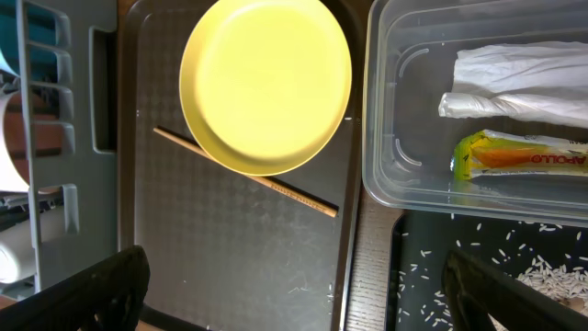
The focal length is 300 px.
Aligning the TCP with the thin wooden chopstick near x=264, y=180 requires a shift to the left.
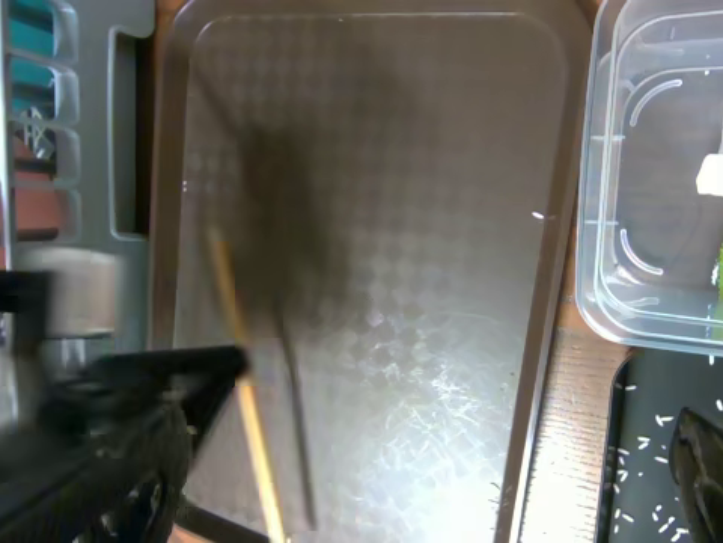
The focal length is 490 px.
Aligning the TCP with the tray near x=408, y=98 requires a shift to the left.
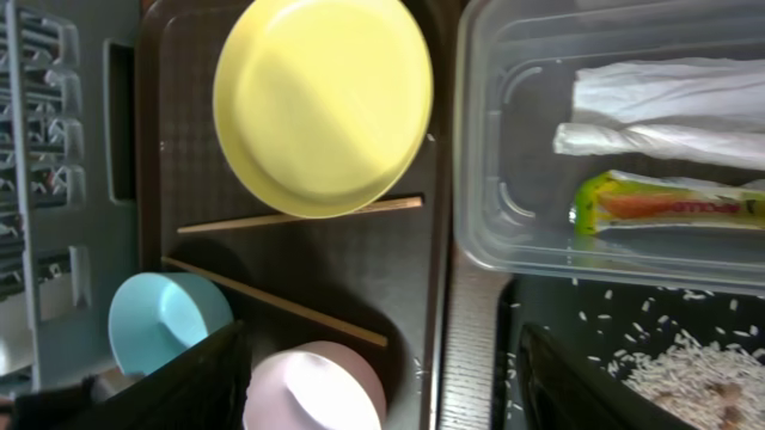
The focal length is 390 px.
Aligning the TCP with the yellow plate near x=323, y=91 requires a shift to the left.
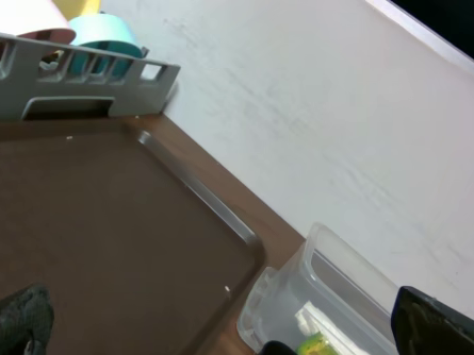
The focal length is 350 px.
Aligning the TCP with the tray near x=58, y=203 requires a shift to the left.
